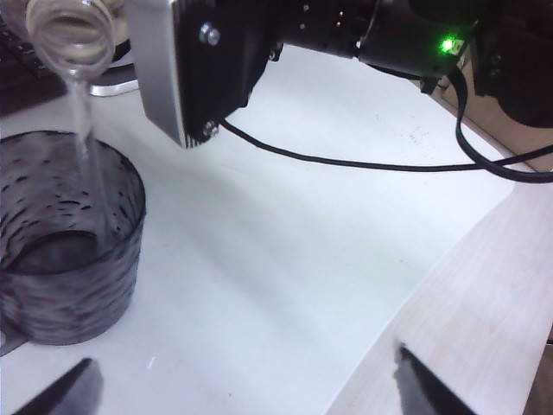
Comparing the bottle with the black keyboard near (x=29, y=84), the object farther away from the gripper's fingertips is the black keyboard.
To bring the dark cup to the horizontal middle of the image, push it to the right.
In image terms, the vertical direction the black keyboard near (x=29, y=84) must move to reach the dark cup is down.
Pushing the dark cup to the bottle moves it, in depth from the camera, closer
